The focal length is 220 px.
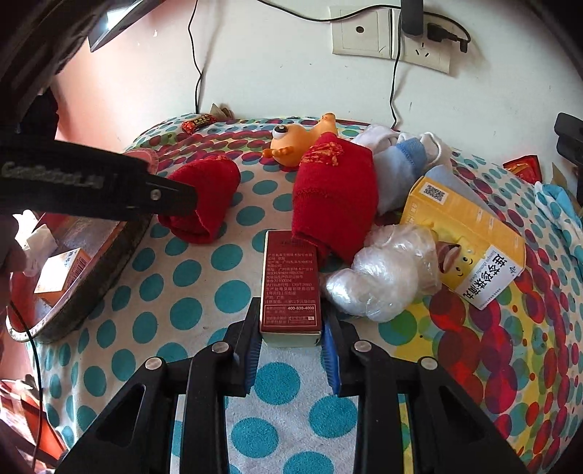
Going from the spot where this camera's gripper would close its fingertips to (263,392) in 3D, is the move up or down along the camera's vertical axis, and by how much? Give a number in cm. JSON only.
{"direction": "down", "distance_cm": 3.9}

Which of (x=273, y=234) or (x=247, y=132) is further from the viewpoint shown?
(x=247, y=132)

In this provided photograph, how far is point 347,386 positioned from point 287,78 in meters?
0.384

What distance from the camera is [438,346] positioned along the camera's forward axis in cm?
10.1

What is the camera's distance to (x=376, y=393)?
5.3 centimetres

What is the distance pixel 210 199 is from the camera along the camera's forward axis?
153 millimetres

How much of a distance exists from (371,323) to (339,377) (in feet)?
0.195

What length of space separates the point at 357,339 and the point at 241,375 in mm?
48

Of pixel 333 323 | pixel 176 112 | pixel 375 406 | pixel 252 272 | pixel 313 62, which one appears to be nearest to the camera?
pixel 375 406

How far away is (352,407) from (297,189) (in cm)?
12.3

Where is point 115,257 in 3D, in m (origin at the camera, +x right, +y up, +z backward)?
(-0.146, -0.009, -0.146)

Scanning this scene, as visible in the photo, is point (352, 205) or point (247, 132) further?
point (247, 132)

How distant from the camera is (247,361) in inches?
2.89

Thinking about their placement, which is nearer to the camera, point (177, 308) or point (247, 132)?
point (177, 308)

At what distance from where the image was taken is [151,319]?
13.0cm

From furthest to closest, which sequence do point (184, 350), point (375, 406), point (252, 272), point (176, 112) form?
point (176, 112), point (252, 272), point (184, 350), point (375, 406)

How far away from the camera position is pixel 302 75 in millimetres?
270

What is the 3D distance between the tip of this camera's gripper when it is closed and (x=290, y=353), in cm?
2.7

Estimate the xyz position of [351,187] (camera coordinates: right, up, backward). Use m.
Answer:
(0.038, 0.037, -0.133)

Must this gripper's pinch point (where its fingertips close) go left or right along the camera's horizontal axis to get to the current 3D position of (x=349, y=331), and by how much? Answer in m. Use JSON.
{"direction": "right", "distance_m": 0.024}

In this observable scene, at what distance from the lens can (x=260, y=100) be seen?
0.327 meters

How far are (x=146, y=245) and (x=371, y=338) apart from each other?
19.6 cm

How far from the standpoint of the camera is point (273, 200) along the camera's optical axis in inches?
7.69

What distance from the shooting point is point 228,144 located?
11.35 inches

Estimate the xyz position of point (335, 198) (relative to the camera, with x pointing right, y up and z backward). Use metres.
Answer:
(0.026, 0.029, -0.127)

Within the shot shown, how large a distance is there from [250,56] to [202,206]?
308mm

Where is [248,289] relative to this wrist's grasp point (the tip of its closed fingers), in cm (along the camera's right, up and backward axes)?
(-2.8, 1.0, -1.2)
